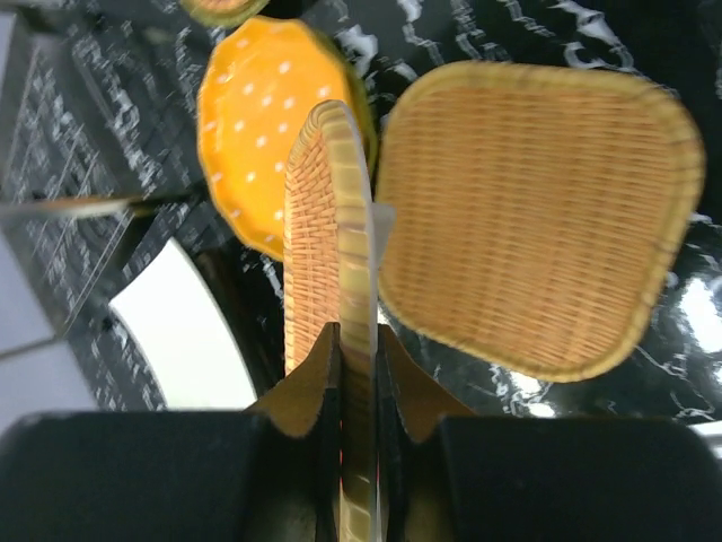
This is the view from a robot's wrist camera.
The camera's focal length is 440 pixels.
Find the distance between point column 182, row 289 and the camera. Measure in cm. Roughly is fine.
47 centimetres.
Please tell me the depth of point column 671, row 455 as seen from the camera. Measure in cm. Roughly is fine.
3 centimetres.
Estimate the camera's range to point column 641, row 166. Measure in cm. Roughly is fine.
25 centimetres.
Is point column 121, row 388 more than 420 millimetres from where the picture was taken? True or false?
True.
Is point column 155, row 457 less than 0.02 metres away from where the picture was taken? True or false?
False.
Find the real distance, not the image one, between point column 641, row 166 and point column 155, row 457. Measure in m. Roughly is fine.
0.28 metres.
